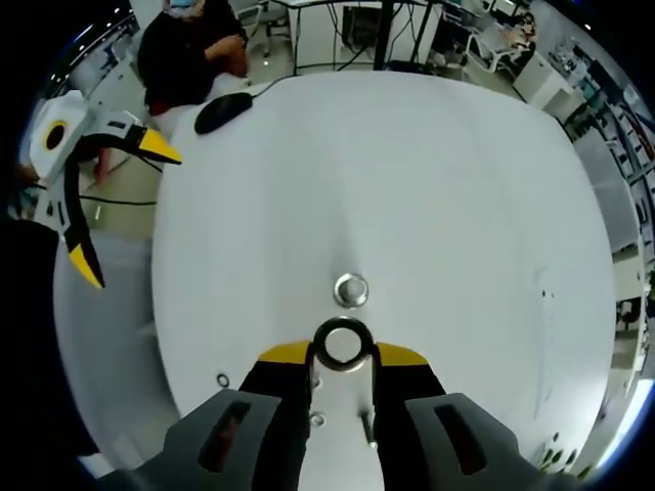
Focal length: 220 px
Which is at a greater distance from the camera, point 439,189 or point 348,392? Point 439,189 lies farther out.
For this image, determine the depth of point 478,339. Depth: 211 mm.
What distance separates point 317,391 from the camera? Estimated at 198 mm.
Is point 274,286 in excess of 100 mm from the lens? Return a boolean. true
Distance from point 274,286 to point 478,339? Roughly 253 mm in a straight line.
